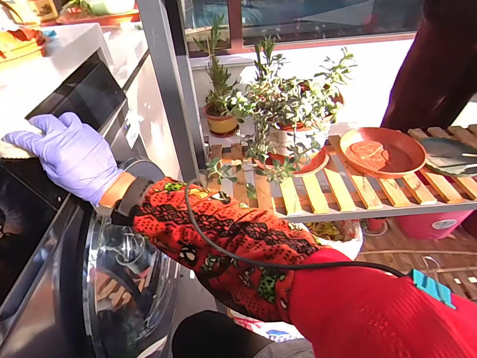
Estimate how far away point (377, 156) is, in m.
0.60
